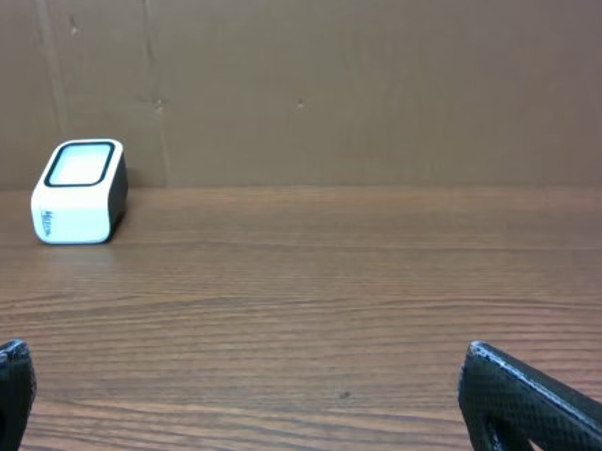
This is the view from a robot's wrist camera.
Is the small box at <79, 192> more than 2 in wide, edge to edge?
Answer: Yes.
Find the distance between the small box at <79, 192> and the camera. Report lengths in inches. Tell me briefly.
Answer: I'd say 19.6 in.
